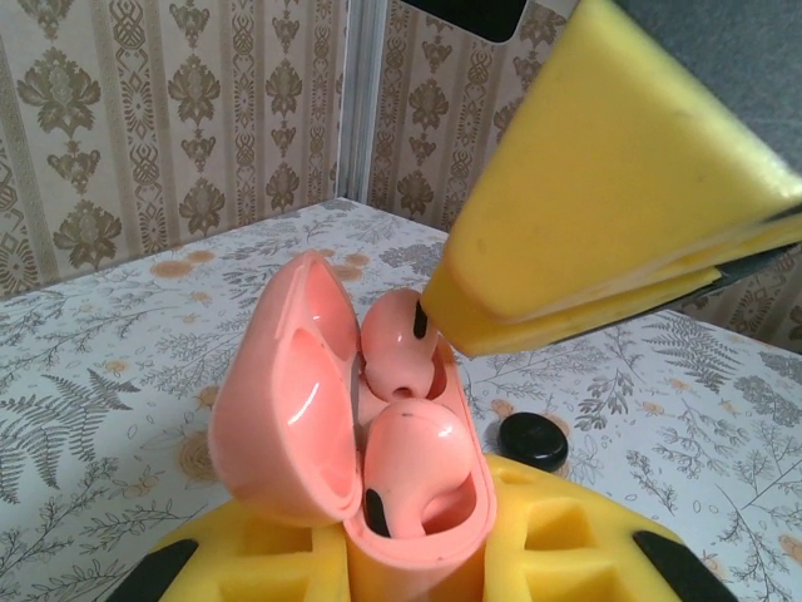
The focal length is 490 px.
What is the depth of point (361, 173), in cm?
81.6
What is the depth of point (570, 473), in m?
0.337
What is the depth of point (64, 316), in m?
0.412
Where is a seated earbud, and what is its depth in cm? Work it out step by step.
Pixel: (419, 452)
Opposite edges: (364, 468), (470, 468)
Apparent span = 470 − 364 = 106 px
Physical span ≈ 1.4 cm
Depth = focal length × physical span ÷ apparent span = 490 × 1.4 ÷ 106 = 6.5 cm
